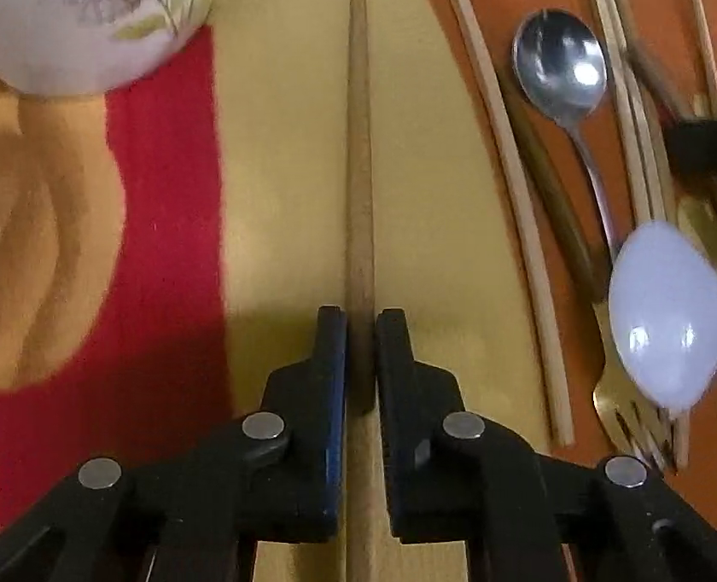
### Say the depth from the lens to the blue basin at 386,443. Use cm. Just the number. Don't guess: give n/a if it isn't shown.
n/a

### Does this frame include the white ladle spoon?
yes

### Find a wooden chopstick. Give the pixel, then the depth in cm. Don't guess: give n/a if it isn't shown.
360,156, 14.9cm

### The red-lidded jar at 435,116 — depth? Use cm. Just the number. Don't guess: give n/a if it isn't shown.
n/a

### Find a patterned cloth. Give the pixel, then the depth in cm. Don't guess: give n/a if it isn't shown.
40,241, 12.6cm

